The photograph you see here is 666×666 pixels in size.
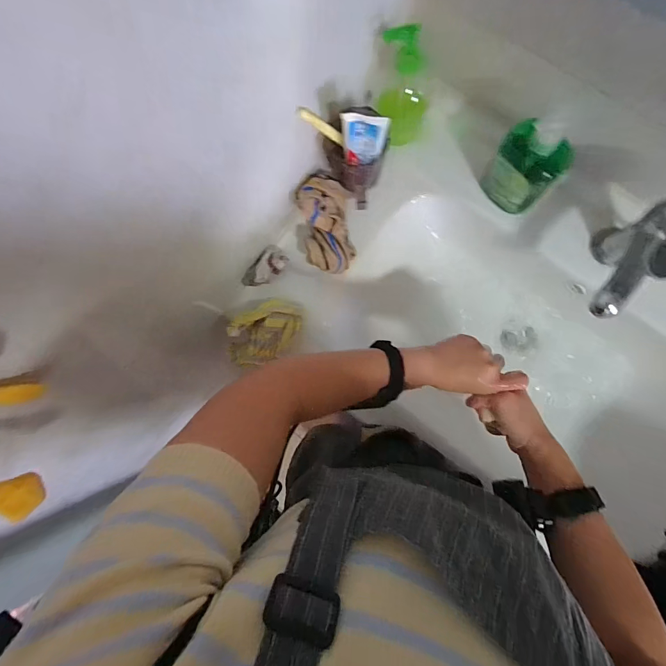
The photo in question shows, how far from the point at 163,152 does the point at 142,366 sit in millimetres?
299

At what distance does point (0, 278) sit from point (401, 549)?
33.0 centimetres

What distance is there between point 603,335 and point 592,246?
5.93 inches

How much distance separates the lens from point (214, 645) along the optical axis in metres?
0.17

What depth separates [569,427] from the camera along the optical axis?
1.945 ft

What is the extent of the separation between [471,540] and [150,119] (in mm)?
377

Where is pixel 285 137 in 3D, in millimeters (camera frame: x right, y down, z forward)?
(-55, -227, 425)

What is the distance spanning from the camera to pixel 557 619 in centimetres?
22.3

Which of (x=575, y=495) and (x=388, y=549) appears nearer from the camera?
(x=388, y=549)

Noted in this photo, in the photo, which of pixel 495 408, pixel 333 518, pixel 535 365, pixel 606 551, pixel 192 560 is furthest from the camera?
pixel 535 365

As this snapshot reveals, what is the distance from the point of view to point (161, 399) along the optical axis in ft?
1.78

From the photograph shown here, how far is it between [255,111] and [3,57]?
0.21 m

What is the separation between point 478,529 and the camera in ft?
0.86

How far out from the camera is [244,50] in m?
0.30

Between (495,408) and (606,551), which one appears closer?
(606,551)

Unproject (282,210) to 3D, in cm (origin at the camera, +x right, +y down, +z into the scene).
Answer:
(-7.2, -17.5, 52.1)

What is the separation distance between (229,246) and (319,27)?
0.25 metres

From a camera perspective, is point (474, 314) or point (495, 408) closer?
point (495, 408)

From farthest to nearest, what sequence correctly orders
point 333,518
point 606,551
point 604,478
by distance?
point 604,478 → point 606,551 → point 333,518

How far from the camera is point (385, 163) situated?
551 mm

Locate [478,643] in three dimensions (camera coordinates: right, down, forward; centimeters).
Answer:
(7.9, 16.9, 19.9)

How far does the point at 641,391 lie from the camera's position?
54.5 centimetres

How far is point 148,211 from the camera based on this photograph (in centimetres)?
31.6
